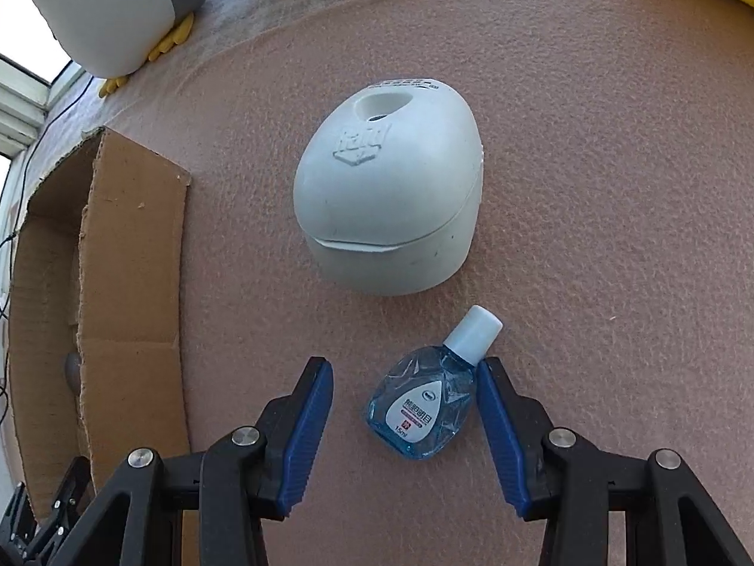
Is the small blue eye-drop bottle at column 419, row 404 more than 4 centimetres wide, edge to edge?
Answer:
no
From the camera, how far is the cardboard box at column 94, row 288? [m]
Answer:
0.113 metres
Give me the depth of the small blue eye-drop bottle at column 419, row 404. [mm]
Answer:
106 millimetres
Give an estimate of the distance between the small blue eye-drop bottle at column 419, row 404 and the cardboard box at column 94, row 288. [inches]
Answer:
5.4 inches
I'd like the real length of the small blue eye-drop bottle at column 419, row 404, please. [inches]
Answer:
2.1 inches
